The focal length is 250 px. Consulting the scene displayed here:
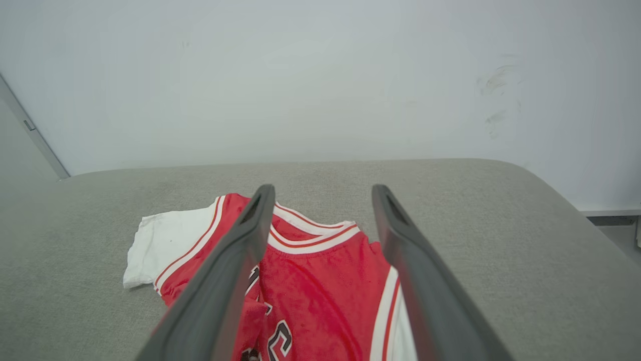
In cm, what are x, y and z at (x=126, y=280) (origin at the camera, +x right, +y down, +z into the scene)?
(-22.6, 12.2, 27.8)

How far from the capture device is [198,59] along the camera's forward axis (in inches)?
23.90

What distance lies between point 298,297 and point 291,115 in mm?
502

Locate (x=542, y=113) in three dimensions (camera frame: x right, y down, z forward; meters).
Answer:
(0.554, -0.158, 0.580)

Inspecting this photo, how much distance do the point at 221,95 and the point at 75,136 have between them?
0.565 meters

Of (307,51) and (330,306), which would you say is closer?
(330,306)

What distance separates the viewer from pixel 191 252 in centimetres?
30.6

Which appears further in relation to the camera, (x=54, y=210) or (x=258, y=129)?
(x=258, y=129)

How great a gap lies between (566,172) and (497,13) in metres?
0.487

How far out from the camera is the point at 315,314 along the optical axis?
0.233 metres

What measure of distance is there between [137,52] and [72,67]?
0.229m

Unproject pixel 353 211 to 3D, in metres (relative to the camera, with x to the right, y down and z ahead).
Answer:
(0.051, 0.050, 0.355)

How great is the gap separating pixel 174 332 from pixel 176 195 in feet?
1.481

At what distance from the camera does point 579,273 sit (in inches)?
9.77

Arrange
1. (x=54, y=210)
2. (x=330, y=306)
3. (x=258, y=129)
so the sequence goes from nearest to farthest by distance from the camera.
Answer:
(x=330, y=306) < (x=54, y=210) < (x=258, y=129)

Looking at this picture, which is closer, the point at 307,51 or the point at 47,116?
the point at 307,51

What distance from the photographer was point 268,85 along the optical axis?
0.621 metres

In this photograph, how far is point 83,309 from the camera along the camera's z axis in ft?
0.863

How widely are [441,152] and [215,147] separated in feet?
2.144

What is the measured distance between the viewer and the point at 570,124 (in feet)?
1.922

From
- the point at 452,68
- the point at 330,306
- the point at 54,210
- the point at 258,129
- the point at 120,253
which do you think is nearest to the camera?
the point at 330,306

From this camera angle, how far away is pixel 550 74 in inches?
21.13

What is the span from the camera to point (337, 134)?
2.197 feet
